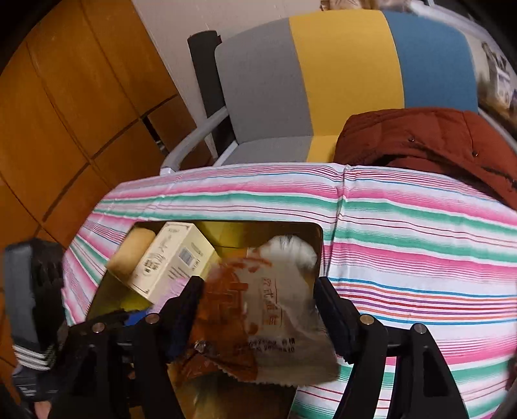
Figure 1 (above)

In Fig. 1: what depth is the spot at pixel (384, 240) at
0.177 m
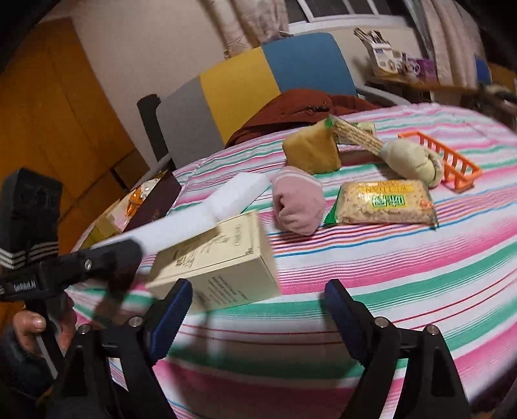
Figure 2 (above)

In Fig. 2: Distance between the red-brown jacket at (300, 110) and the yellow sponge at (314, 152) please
0.257 m
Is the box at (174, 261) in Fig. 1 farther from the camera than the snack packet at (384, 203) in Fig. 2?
yes
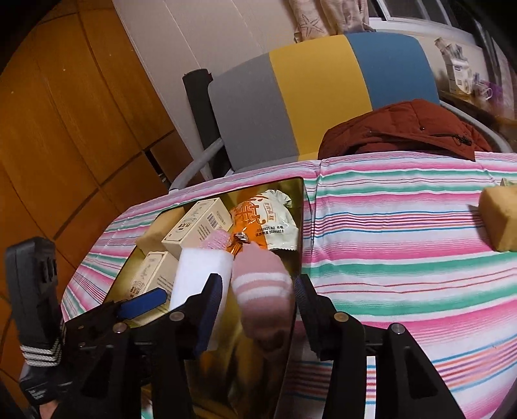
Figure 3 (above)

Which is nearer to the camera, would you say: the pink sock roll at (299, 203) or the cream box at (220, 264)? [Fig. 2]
the cream box
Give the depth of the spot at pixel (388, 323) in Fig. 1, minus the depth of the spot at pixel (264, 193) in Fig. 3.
-0.108 m
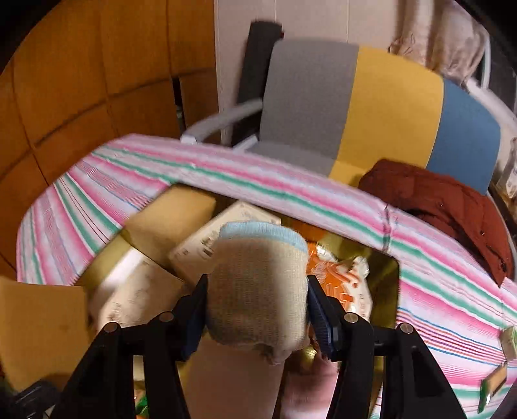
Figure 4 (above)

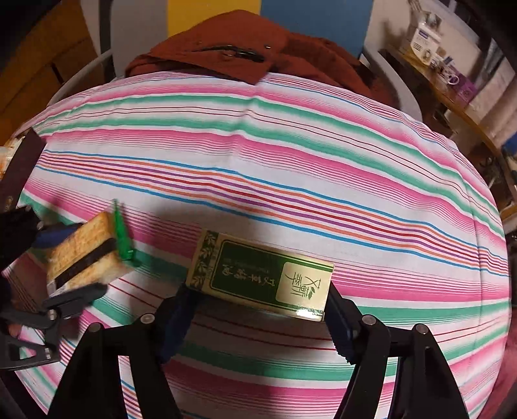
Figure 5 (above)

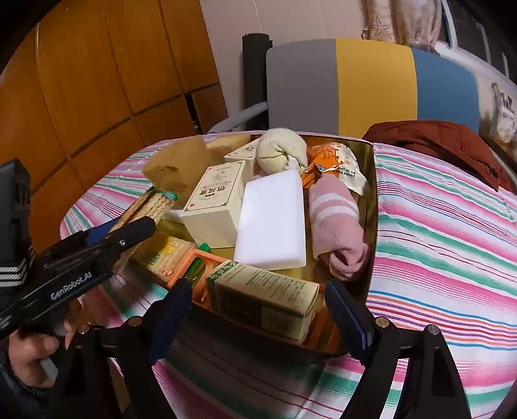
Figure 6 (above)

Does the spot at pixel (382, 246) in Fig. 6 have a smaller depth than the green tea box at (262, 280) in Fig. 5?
no
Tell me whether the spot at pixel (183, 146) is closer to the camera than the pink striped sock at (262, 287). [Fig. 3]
no
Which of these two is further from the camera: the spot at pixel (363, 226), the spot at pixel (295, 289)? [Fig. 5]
the spot at pixel (363, 226)
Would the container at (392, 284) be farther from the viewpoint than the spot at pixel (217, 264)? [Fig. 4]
yes
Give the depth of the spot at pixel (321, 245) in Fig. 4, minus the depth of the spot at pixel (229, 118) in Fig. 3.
-0.704 m
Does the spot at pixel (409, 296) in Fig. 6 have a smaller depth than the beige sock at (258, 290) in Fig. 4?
no
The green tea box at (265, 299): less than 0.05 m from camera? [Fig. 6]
no
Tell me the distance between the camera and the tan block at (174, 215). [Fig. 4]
0.183 m
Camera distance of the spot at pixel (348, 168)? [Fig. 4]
0.707 m
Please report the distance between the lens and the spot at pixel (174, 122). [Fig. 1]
1.089 m
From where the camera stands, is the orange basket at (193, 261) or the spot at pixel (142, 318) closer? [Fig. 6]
the spot at pixel (142, 318)
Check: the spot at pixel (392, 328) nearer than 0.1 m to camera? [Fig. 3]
yes
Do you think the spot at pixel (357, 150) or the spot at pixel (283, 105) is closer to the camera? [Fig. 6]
the spot at pixel (357, 150)
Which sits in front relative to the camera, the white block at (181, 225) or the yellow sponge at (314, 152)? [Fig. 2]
the white block
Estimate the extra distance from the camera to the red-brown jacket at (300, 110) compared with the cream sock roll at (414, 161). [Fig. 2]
0.267 m
